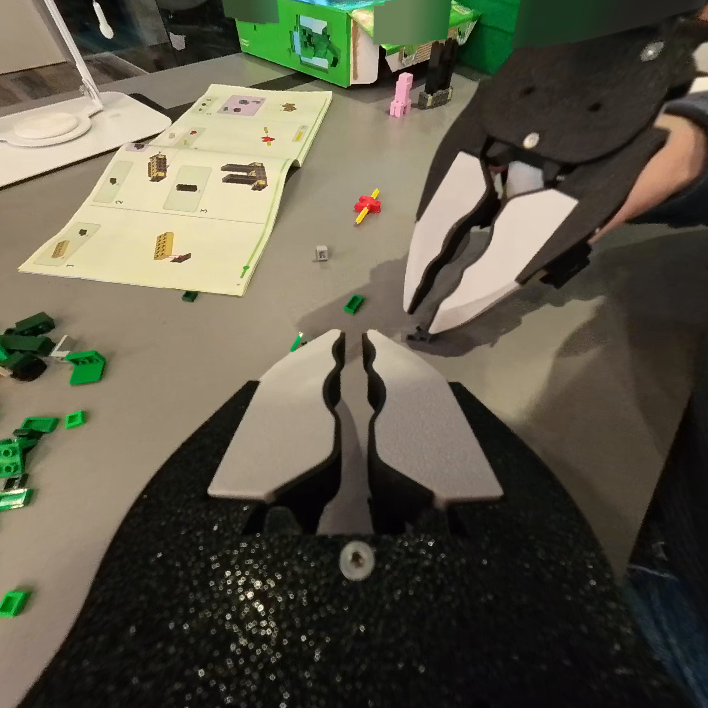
In camera coordinates, the point at <38, 7> has a depth of 220.8 centimetres.
From where the picture was taken, the point at <78, 516> is about 14.2 centimetres away.
From the viewpoint of this photo, the point at <512, 546> is 5.5 centimetres away.
The z-distance from the camera to the point at <690, 435> is 18.2 centimetres.
Between the point at <510, 247> and the point at <106, 68>, the nearer to the camera turns out to be the point at <510, 247>.
The point at <426, 627> appears at a camera distance of 4.3 centimetres.
Going straight from the point at <512, 546> to the point at <690, 435> covers 21.7 centimetres.
